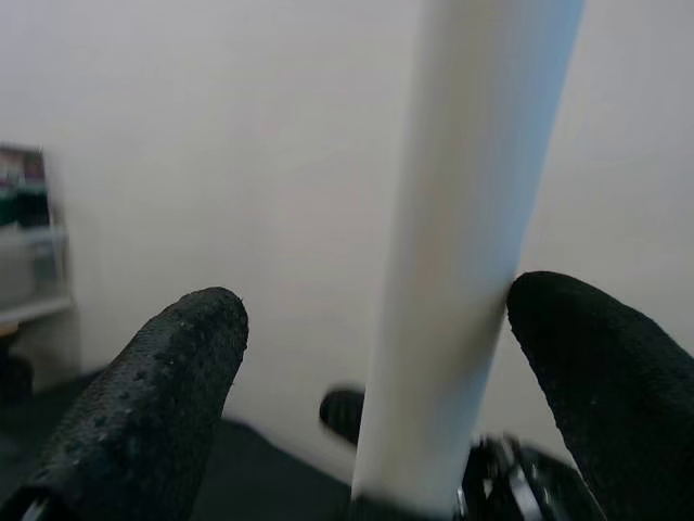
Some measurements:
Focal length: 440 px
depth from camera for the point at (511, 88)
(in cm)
7.9 cm.

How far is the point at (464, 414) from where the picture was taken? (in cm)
I'd estimate 10.2 cm.

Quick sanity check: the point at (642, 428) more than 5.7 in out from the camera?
No.

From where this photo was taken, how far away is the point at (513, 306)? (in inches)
I'd say 3.9 in.

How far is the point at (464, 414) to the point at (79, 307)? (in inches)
Around 34.1 in, point to point.

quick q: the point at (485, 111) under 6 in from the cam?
Yes.

